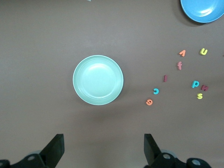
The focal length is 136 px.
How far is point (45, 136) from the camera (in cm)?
58.3
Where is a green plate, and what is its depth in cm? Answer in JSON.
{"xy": [98, 79], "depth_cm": 54.8}
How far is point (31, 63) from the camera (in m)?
0.534
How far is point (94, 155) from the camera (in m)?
0.607
